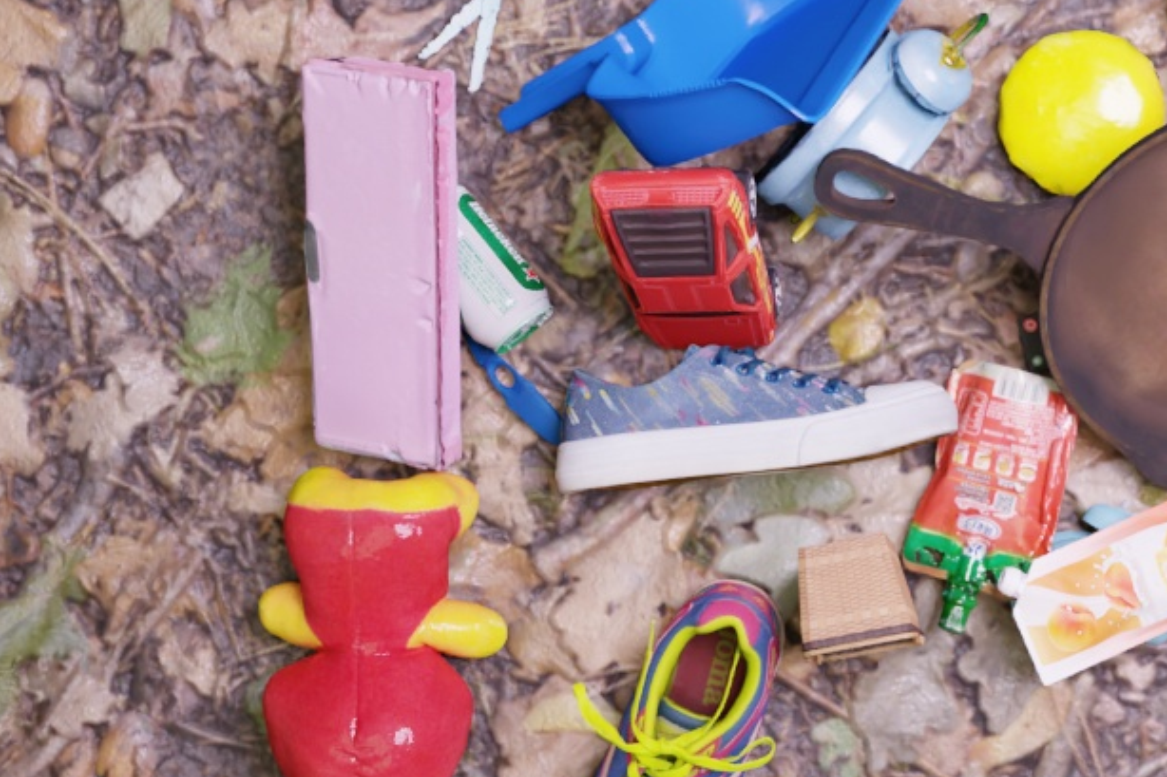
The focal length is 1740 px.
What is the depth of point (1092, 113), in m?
0.964
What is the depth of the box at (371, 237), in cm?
98.9
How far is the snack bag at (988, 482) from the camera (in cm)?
99.1
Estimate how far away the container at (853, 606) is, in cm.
98.4
